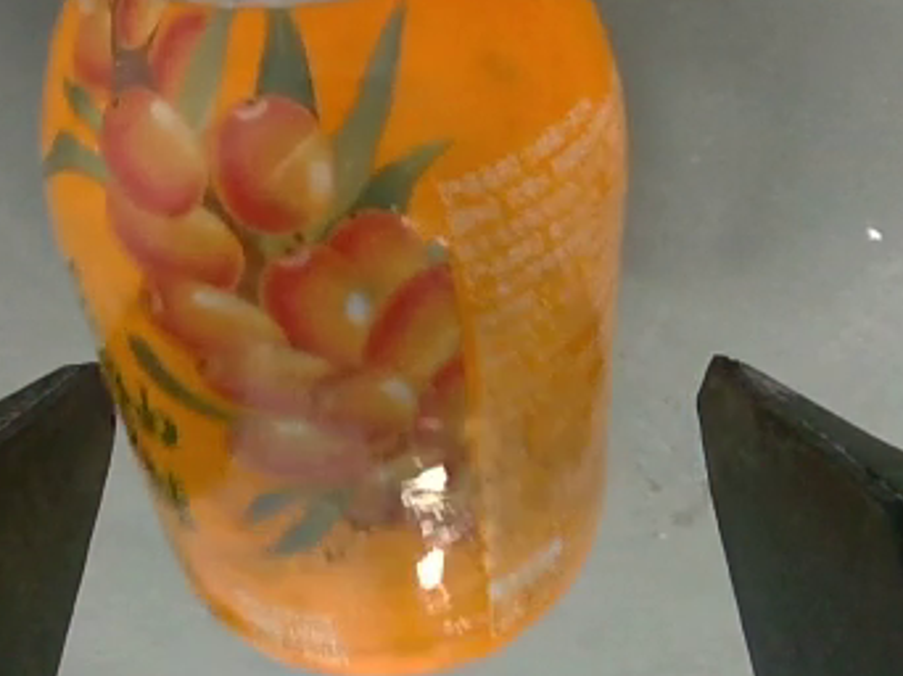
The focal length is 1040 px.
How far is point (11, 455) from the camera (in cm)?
10.8
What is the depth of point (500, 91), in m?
0.09
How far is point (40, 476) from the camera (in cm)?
11.4
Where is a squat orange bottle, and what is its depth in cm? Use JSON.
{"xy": [336, 138], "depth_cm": 9.0}
